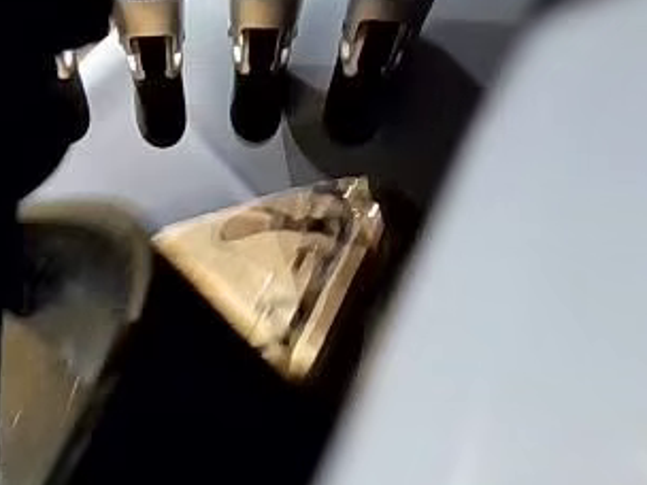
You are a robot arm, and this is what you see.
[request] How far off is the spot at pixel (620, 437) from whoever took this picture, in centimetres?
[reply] From the viewpoint of this photo, the spot at pixel (620, 437) is 9.1 cm away.
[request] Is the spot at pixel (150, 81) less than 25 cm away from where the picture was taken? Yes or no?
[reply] Yes.
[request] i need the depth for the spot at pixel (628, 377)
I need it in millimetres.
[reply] The camera sees the spot at pixel (628, 377) at a depth of 94 mm.
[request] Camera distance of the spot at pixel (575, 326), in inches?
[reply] Looking through the camera, the spot at pixel (575, 326) is about 3.9 in away.
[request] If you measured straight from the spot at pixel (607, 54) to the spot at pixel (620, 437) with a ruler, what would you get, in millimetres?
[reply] Going straight from the spot at pixel (607, 54) to the spot at pixel (620, 437) covers 62 mm.
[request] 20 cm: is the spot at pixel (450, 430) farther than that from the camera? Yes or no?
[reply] No.
